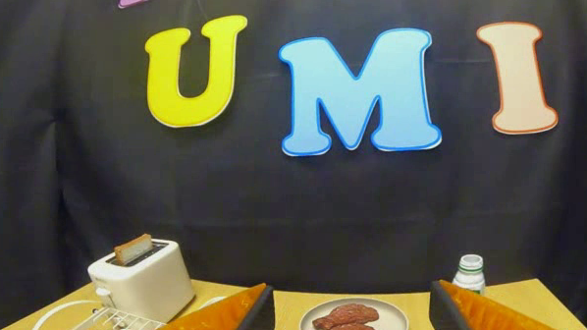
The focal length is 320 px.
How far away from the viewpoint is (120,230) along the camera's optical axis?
33.56 inches

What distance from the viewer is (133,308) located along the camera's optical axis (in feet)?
1.600

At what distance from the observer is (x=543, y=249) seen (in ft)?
1.872

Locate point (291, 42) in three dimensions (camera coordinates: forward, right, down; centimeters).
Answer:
(69.2, -1.6, -32.0)

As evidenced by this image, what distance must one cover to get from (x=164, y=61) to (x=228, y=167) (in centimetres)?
37.4

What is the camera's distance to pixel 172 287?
0.618 meters

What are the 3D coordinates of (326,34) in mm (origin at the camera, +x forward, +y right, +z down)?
(669, 63, -336)

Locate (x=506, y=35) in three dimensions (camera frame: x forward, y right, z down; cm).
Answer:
(55.2, 46.5, -34.1)

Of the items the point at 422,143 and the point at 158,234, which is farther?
the point at 158,234

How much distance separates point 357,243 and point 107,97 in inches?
32.84

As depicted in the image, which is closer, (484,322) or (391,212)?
(484,322)

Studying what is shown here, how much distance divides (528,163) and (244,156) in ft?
2.117

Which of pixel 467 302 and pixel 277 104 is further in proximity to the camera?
pixel 277 104

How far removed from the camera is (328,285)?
71.8 centimetres

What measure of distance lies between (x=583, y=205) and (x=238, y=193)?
0.848 m

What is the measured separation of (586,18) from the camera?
471 millimetres

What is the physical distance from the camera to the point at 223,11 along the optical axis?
0.732m

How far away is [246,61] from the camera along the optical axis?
0.722 metres

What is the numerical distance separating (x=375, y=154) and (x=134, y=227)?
699mm

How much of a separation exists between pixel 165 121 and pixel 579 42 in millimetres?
1072

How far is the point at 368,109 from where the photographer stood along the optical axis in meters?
0.653
